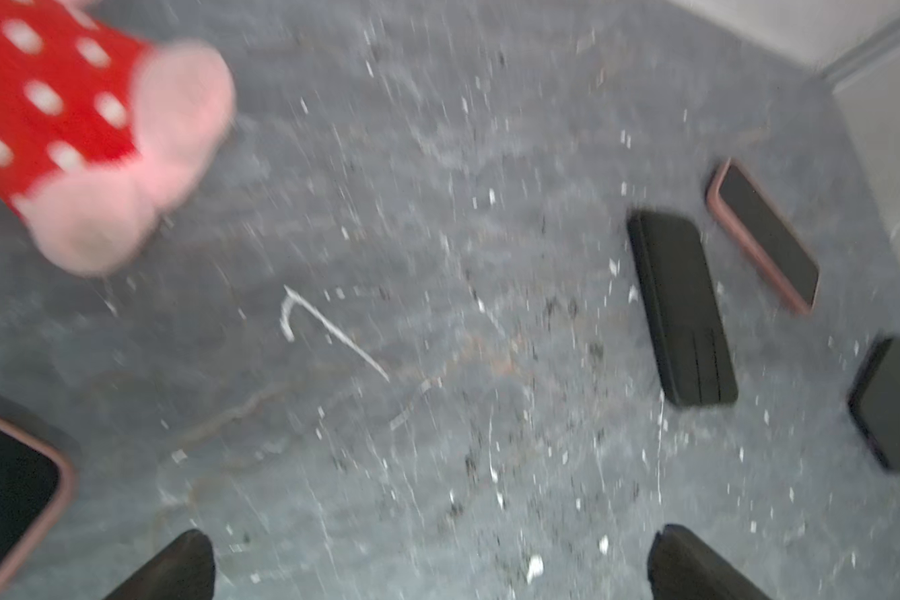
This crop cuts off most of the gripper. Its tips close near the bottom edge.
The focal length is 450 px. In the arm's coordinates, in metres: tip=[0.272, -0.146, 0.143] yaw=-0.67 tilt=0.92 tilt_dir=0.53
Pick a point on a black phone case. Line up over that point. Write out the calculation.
Black phone case: pixel (693, 359)
Going straight down, the gripper lands at: (311, 522)
Gap right in the picture ≈ 0.279 m
Gap up in the picture ≈ 0.099 m
Picture right, in the arm's axes = (cos(yaw), sin(yaw)) = (cos(-0.67), sin(-0.67)) = (0.784, -0.621)
Picture up, in the arm's axes = (-sin(yaw), cos(yaw)) = (0.621, 0.784)
Move = gap right * picture right + gap up * picture up = 0.279 * (0.784, -0.621) + 0.099 * (0.621, 0.784) = (0.280, -0.096) m
New position = tip + move = (0.272, -0.146) + (0.280, -0.096) = (0.552, -0.242) m
Length of the move = sqrt(0.280^2 + (-0.096)^2) = 0.296 m
Lined up to begin with (within 0.02 m)? 0.296 >= 0.02, so no
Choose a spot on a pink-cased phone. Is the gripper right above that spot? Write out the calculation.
Pink-cased phone: pixel (60, 500)
Going straight down, the gripper lands at: (311, 522)
Gap right in the picture ≈ -0.096 m
Gap up in the picture ≈ 0.010 m
Picture right, in the arm's axes = (cos(yaw), sin(yaw)) = (cos(-0.67), sin(-0.67)) = (0.784, -0.621)
Picture up, in the arm's axes = (-sin(yaw), cos(yaw)) = (0.621, 0.784)
Move = gap right * picture right + gap up * picture up = -0.096 * (0.784, -0.621) + 0.010 * (0.621, 0.784) = (-0.069, 0.067) m
New position = tip + move = (0.272, -0.146) + (-0.069, 0.067) = (0.203, -0.079) m
Length of the move = sqrt((-0.069)^2 + 0.067^2) = 0.096 m
Lined up (within 0.02 m)? 0.096 >= 0.02, so no
